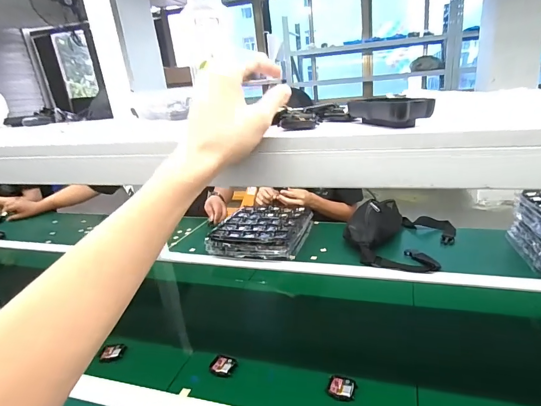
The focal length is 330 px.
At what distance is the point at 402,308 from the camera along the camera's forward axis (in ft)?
2.64

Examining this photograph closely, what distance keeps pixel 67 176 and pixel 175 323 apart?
0.56 m

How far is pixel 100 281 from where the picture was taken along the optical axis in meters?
0.26

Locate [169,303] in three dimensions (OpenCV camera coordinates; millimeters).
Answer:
(-319, 323, 1100)

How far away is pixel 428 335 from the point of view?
0.76m

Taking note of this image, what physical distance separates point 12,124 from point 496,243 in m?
1.39

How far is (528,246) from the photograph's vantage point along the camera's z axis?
0.78 meters

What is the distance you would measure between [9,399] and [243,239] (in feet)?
2.45

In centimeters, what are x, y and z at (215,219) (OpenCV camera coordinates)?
(-19.3, 6.0, 122.3)

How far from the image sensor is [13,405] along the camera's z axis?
216 mm

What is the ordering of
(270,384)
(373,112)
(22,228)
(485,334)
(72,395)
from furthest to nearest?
1. (22,228)
2. (485,334)
3. (270,384)
4. (72,395)
5. (373,112)

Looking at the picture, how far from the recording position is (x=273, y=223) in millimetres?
1064

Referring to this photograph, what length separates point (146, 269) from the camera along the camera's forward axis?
28.7 centimetres

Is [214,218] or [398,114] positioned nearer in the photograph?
[398,114]

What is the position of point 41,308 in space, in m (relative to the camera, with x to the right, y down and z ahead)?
(-0.151, 0.070, 0.236)

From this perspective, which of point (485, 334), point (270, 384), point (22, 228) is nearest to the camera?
point (270, 384)

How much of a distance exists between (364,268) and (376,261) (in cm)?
4.0

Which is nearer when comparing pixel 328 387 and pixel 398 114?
pixel 398 114

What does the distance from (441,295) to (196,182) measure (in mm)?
726

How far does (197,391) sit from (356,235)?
54.6 cm

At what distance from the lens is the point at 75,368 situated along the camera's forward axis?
251 mm

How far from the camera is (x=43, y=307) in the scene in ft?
0.78

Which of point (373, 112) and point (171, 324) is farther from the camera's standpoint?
point (171, 324)
